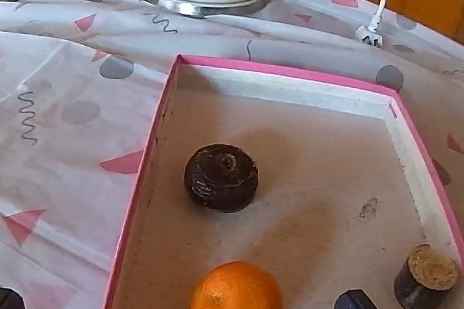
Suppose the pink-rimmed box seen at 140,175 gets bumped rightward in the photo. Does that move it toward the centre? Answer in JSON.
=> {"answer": "yes"}
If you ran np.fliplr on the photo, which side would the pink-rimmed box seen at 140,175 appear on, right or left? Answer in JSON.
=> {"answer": "right"}
